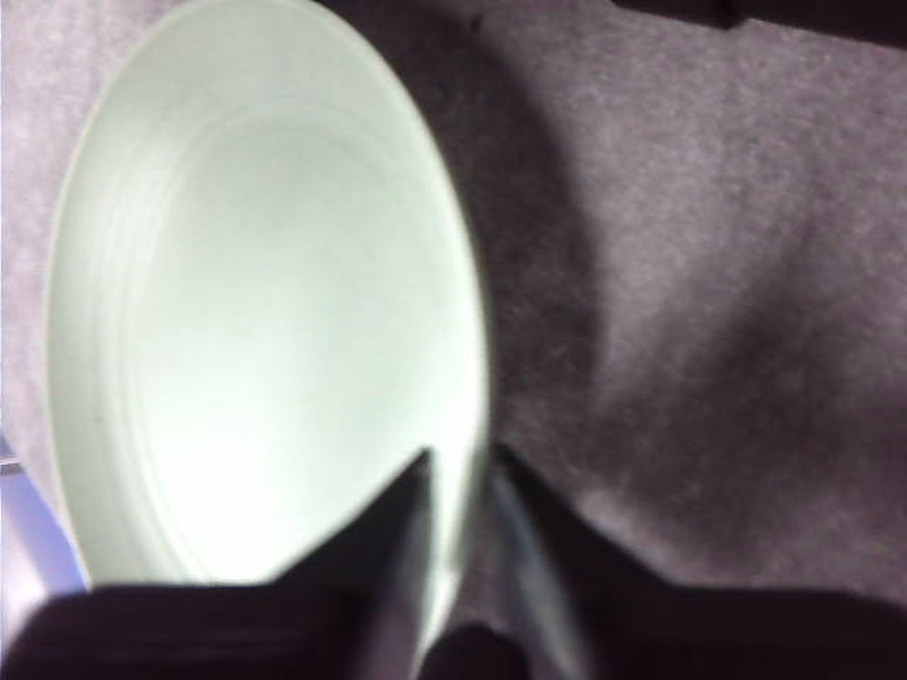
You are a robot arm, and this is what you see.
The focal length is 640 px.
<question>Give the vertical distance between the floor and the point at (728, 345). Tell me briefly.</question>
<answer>The point at (728, 345) is 0.000 m above the floor.</answer>
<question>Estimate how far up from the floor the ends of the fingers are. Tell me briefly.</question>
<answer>To bring its tips level with the floor, the hand must descend 0.018 m.</answer>
